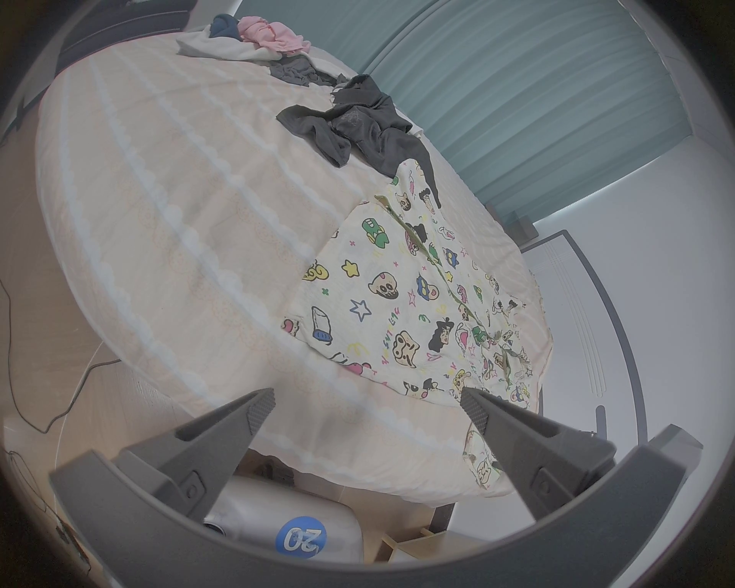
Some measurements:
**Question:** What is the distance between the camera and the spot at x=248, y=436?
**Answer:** around 6.9 cm

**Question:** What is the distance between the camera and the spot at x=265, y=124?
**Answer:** around 22.1 cm

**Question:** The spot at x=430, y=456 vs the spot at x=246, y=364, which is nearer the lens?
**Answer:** the spot at x=246, y=364

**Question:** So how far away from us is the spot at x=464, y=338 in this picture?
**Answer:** around 32.7 cm

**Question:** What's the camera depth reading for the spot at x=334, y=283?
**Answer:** around 20.2 cm

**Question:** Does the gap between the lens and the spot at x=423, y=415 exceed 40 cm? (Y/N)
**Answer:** N

